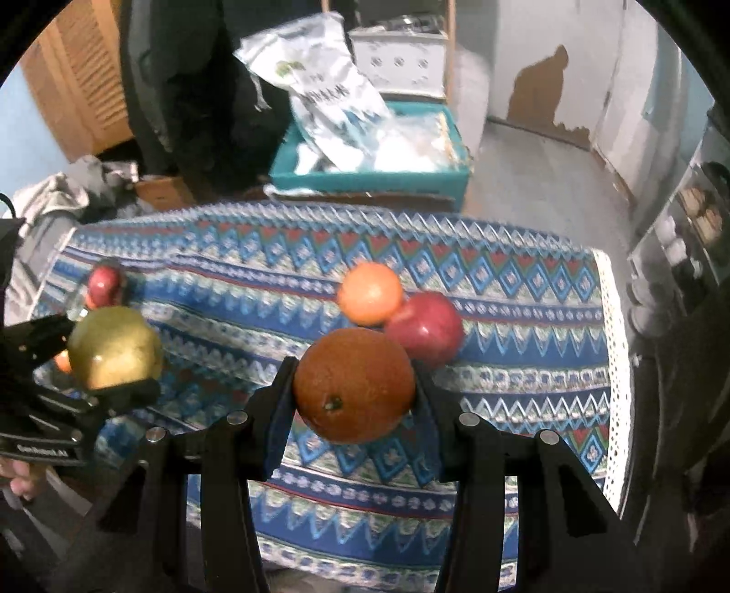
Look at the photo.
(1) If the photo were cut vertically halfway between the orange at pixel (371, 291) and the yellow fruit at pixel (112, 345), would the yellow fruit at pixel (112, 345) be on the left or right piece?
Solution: left
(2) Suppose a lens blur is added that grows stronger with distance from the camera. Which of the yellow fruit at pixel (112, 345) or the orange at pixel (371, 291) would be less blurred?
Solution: the yellow fruit
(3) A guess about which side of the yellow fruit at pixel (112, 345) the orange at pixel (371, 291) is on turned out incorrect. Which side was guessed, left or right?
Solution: left
